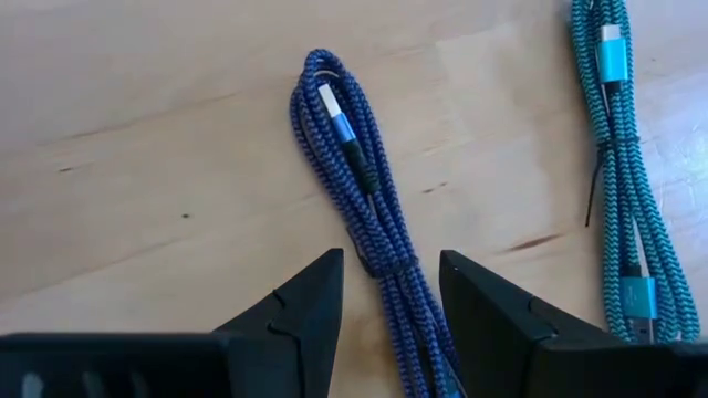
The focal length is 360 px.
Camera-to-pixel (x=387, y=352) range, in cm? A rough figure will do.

14

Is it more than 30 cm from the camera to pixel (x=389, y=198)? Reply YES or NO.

NO

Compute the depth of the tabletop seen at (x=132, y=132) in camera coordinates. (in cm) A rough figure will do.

13

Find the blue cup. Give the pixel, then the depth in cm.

blue cup not found

